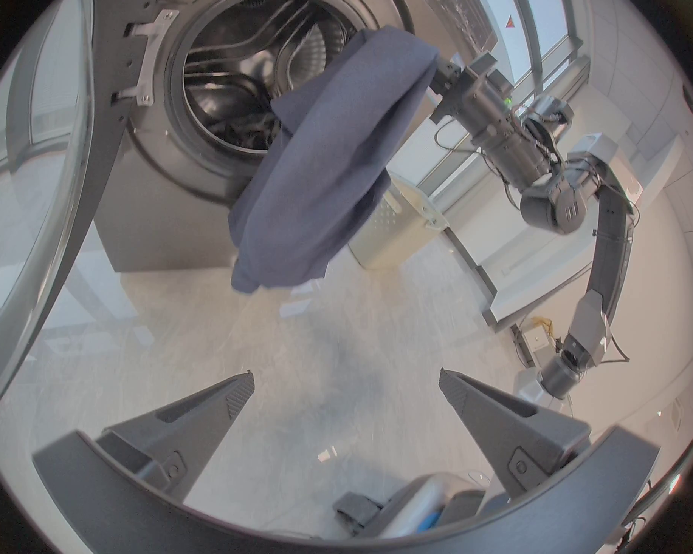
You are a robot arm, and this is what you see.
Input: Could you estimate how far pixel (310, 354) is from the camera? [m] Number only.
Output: 0.515
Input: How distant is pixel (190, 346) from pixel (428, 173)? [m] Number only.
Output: 2.233
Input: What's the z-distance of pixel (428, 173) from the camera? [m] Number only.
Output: 1.789
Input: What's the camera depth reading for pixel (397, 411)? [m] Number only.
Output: 0.554
